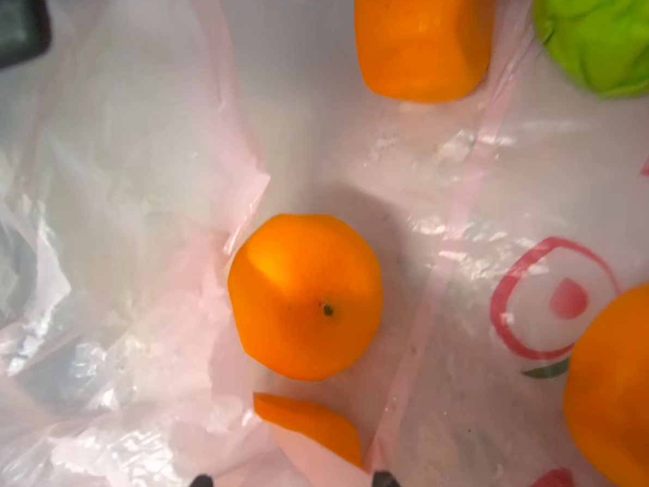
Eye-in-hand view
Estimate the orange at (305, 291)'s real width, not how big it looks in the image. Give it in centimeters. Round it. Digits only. 7
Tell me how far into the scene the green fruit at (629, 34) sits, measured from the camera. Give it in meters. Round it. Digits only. 0.13
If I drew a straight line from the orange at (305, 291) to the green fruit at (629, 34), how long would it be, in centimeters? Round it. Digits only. 14
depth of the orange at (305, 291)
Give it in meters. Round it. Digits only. 0.15
